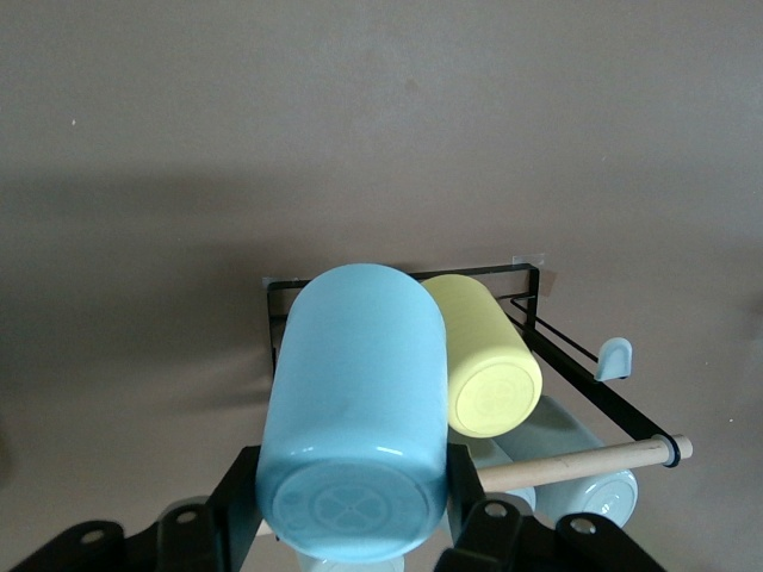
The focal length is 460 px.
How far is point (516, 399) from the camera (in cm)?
24.6
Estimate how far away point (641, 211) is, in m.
0.422
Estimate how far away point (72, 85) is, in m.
0.290
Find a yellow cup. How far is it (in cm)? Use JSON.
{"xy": [494, 372], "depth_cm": 23.6}
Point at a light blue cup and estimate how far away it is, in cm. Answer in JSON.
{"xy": [353, 485], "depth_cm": 12.4}
